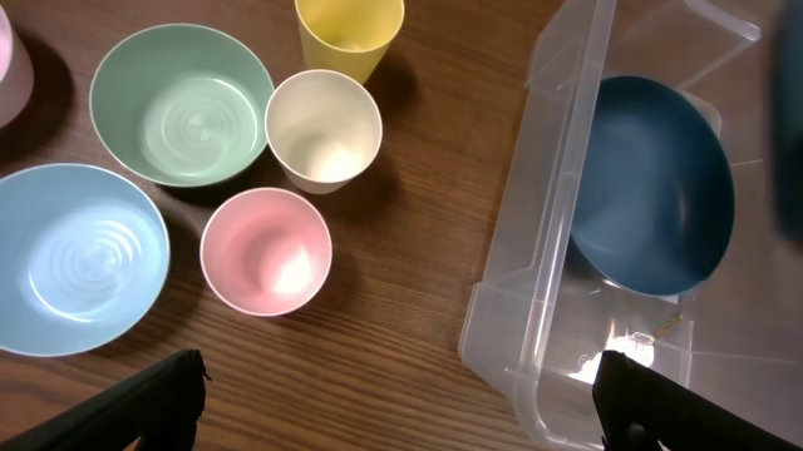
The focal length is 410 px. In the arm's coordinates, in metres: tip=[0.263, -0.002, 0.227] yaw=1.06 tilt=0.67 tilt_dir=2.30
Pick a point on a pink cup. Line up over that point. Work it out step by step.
Pink cup: pixel (266, 242)
Where the gripper would land: (327, 317)
Error right in the image ~ -0.049 m
Error up in the image ~ 0.057 m
Image right, in the arm's axes = (cos(yaw), sin(yaw)) = (cos(1.06), sin(1.06)) = (0.489, 0.872)
Image up, in the arm's axes = (-sin(yaw), cos(yaw)) = (-0.872, 0.489)
Move = error right * image right + error up * image up = -0.049 * (0.489, 0.872) + 0.057 * (-0.872, 0.489) = (-0.074, -0.015) m
Target = tip + move = (0.263, -0.002) + (-0.074, -0.015) = (0.189, -0.017) m
Length of the move = sqrt((-0.074)**2 + (-0.015)**2) = 0.076 m
Lined up before the move (within 0.02 m)? 0.076 >= 0.02, so no
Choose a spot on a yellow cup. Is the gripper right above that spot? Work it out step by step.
Yellow cup: pixel (349, 26)
Where the gripper would land: (327, 317)
Error right in the image ~ 0.008 m
Error up in the image ~ 0.245 m
Image right, in the arm's axes = (cos(yaw), sin(yaw)) = (cos(1.06), sin(1.06)) = (0.489, 0.872)
Image up, in the arm's axes = (-sin(yaw), cos(yaw)) = (-0.872, 0.489)
Move = error right * image right + error up * image up = 0.008 * (0.489, 0.872) + 0.245 * (-0.872, 0.489) = (-0.210, 0.127) m
Target = tip + move = (0.263, -0.002) + (-0.210, 0.127) = (0.053, 0.125) m
Length of the move = sqrt((-0.210)**2 + 0.127**2) = 0.245 m
Lined up (within 0.02 m)? 0.245 >= 0.02, so no
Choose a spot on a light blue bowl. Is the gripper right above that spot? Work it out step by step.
Light blue bowl: pixel (84, 243)
Where the gripper would land: (327, 317)
Error right in the image ~ -0.176 m
Error up in the image ~ 0.052 m
Image right, in the arm's axes = (cos(yaw), sin(yaw)) = (cos(1.06), sin(1.06)) = (0.489, 0.872)
Image up, in the arm's axes = (-sin(yaw), cos(yaw)) = (-0.872, 0.489)
Move = error right * image right + error up * image up = -0.176 * (0.489, 0.872) + 0.052 * (-0.872, 0.489) = (-0.131, -0.128) m
Target = tip + move = (0.263, -0.002) + (-0.131, -0.128) = (0.132, -0.130) m
Length of the move = sqrt((-0.131)**2 + (-0.128)**2) = 0.183 m
Lined up (within 0.02 m)? 0.183 >= 0.02, so no
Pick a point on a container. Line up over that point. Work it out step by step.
Container: pixel (715, 336)
Where the gripper would land: (327, 317)
Error right in the image ~ 0.384 m
Error up in the image ~ -0.022 m
Image right, in the arm's axes = (cos(yaw), sin(yaw)) = (cos(1.06), sin(1.06)) = (0.489, 0.872)
Image up, in the arm's axes = (-sin(yaw), cos(yaw)) = (-0.872, 0.489)
Move = error right * image right + error up * image up = 0.384 * (0.489, 0.872) + (-0.022) * (-0.872, 0.489) = (0.207, 0.324) m
Target = tip + move = (0.263, -0.002) + (0.207, 0.324) = (0.470, 0.322) m
Length of the move = sqrt(0.207**2 + 0.324**2) = 0.384 m
Lined up before the move (within 0.02 m)? 0.384 >= 0.02, so no
